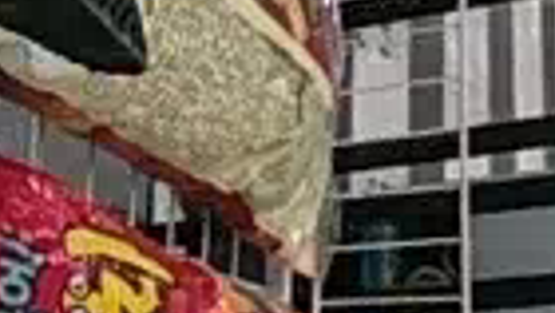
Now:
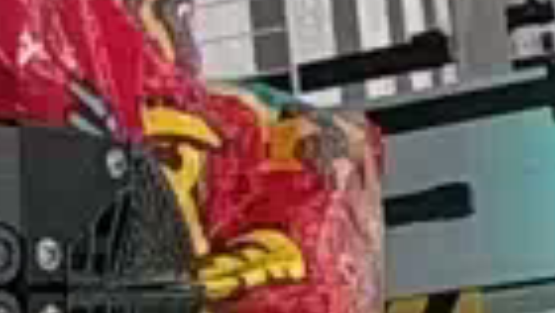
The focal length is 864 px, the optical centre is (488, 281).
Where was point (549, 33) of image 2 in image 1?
out of view
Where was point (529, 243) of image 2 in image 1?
out of view
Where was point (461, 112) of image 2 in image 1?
out of view
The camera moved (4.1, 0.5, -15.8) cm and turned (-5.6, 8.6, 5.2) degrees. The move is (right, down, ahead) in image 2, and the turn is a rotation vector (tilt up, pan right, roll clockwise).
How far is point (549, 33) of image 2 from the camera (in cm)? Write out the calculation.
In image 1: out of view, so can't triangulate
Estimated depth ≈ 943.6 cm
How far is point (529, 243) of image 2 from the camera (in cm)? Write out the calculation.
In image 1: out of view, so can't triangulate
Estimated depth ≈ 221.2 cm
